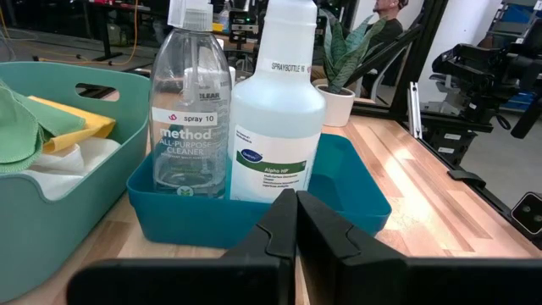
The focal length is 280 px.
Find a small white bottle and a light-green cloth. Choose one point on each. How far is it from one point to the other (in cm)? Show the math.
Small white bottle: at (277, 115), depth ≈ 21.6 cm
Light-green cloth: at (32, 121), depth ≈ 22.6 cm
Gap across the image ≈ 20.3 cm
Depth gap = 22.6 - 21.6 = 1.0 cm
Straight-line distance = √(gap across the image² + depth gap²) = √(20.3² + 1.0²) = 20.3 cm
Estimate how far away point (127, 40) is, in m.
4.537
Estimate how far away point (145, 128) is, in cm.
34.3
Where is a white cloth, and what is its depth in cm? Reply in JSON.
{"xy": [59, 169], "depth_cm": 26.8}
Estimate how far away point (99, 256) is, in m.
0.256
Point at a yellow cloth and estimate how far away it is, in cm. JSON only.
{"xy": [100, 124], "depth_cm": 35.3}
